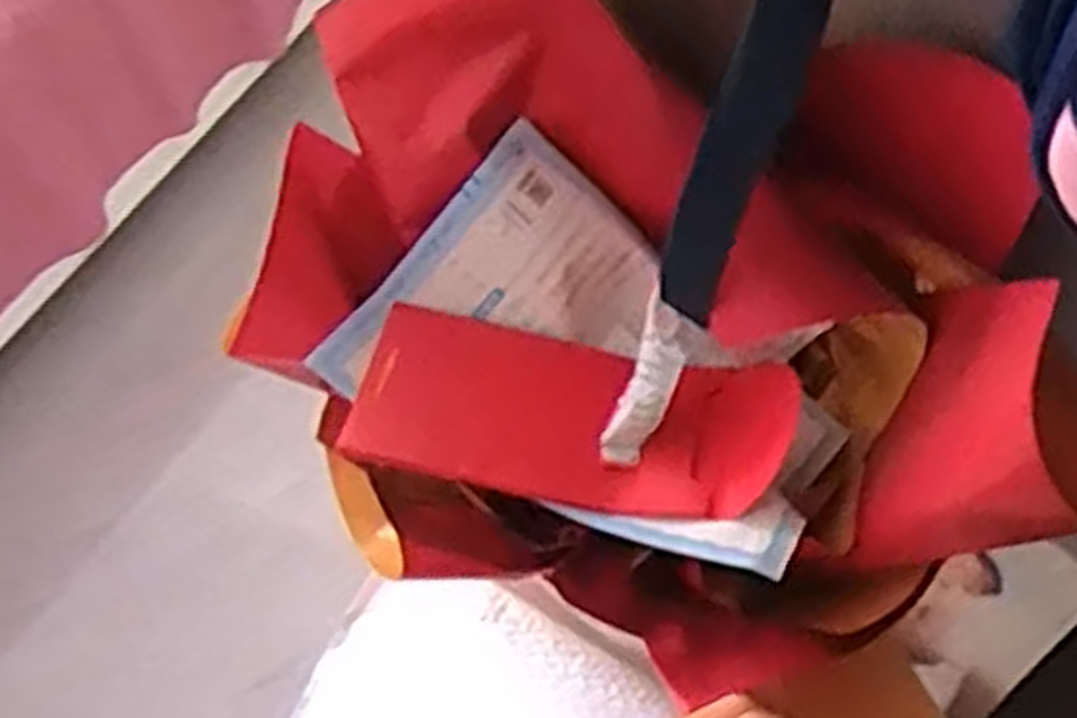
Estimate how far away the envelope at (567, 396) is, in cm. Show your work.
Endpoints: (359, 384), (787, 453)
Physical size: about 21.3 cm
Size in pixels = sqrt((787 - 359)^2 + (453 - 384)^2) = 434 px
Focal length: about 1200 px
Distance = focal length * physical size / size in pixels = 1200 * 21.3 / 434 = 58.9 cm
